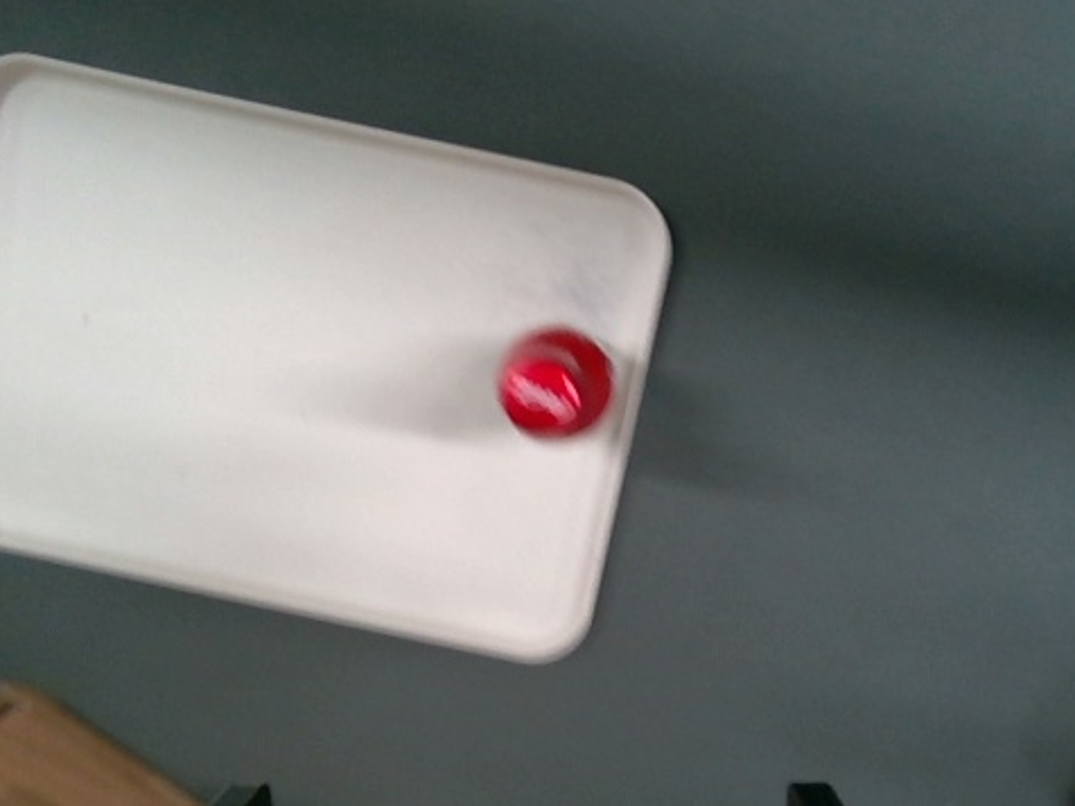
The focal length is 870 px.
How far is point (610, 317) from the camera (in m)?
0.475
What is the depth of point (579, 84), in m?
0.456
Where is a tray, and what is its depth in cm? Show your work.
Pixel: (236, 314)
Edges: (228, 598), (330, 121)
Apparent size = √((330 - 228)² + (598 - 121)²) = 488 px
Actual size ≈ 27.3 cm
Depth = focal length × actual size / apparent size = 870 × 27.3 / 488 = 48.7 cm
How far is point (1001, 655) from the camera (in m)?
0.509
